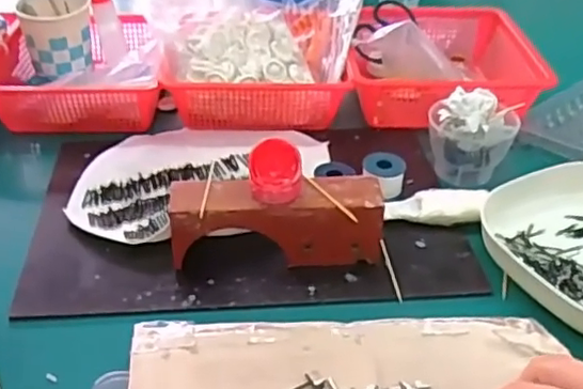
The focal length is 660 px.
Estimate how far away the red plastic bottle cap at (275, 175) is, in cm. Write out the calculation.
Endpoints: (274, 138), (274, 204)
Actual span ≈ 4.1 cm
Span in pixels = 204 − 138 = 66 px
Distance from the camera = focal length × actual span / span in pixels = 660 × 4.1 / 66 = 41.0 cm
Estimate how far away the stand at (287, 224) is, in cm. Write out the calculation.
Endpoints: (171, 226), (383, 220)
Actual span ≈ 13.7 cm
Span in pixels = √((383 − 171)² + (226 − 220)²) = 212 px
Distance from the camera = focal length × actual span / span in pixels = 660 × 13.7 / 212 = 42.7 cm
